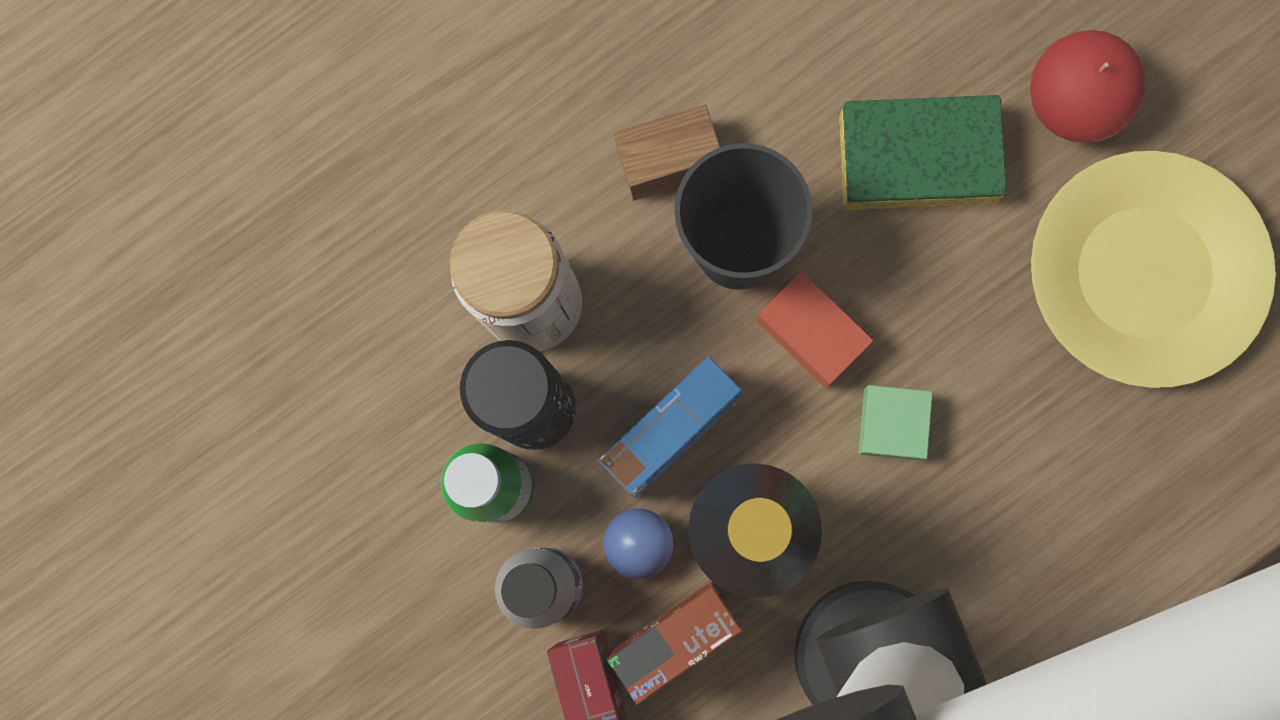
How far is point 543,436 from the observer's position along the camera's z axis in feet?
2.738

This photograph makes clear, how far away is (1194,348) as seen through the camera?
34.88 inches

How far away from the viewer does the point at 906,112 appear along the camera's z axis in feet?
2.933

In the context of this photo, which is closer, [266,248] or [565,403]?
[565,403]

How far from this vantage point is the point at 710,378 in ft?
2.762

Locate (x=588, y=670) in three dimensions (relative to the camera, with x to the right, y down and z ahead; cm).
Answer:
(-3.0, 17.9, 82.2)

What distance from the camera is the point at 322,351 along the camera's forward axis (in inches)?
36.27

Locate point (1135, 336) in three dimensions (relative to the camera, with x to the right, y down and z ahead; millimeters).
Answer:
(311, -15, 896)

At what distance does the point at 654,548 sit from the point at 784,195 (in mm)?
225

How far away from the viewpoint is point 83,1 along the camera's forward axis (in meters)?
0.958

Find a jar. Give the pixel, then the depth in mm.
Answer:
(516, 279), 777 mm

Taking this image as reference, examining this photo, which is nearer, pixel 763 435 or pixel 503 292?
pixel 503 292

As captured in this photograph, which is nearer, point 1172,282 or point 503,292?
point 503,292

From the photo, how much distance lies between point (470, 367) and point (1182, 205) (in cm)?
46.3

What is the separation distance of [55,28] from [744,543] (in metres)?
0.607

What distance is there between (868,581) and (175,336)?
1.541ft

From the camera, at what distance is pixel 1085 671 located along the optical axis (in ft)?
1.502

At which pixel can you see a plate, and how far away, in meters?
[1153,269], 0.900 meters

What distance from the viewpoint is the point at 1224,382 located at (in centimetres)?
89.4
